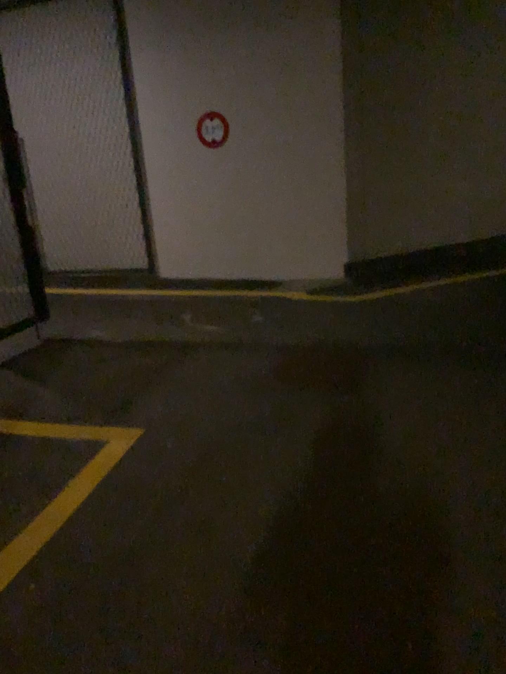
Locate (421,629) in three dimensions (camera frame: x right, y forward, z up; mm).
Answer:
(543, 1813, -959)

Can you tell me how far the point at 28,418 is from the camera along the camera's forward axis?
3568 millimetres

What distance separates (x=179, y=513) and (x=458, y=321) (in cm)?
329

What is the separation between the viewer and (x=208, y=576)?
2119 mm

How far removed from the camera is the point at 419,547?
219cm

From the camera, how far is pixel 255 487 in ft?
8.77

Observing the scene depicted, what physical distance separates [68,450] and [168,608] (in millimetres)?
1414

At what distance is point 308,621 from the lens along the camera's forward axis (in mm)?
1879

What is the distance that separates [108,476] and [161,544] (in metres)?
0.66

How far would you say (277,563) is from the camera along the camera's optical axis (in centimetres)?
216

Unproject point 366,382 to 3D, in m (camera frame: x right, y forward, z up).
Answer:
(0.77, 3.81, -0.35)

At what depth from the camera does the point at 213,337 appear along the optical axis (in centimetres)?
497

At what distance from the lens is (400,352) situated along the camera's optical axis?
429 cm

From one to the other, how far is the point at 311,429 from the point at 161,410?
98 centimetres

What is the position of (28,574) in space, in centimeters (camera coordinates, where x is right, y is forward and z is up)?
(-87, 222, -96)

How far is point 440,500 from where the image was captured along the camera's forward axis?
8.11 feet

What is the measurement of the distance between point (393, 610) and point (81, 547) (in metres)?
1.26

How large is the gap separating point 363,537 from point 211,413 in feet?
4.68

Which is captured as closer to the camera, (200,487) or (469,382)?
(200,487)

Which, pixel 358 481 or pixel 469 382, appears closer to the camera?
pixel 358 481
